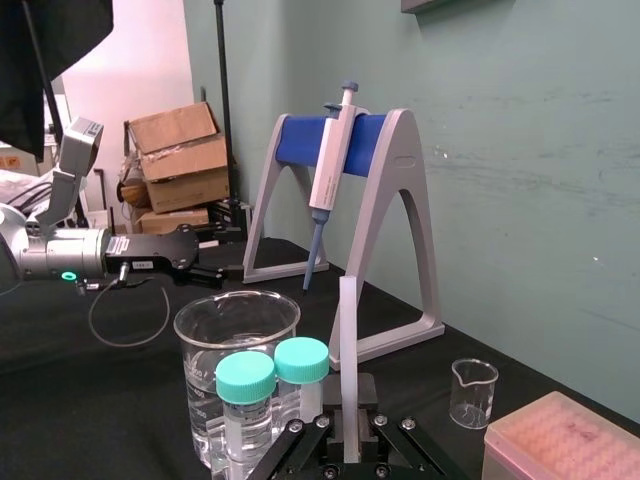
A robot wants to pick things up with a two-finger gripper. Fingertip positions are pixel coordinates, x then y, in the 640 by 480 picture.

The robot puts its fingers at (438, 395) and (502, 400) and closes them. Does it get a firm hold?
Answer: Yes

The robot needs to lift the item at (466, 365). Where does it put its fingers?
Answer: [[437, 390], [505, 408]]

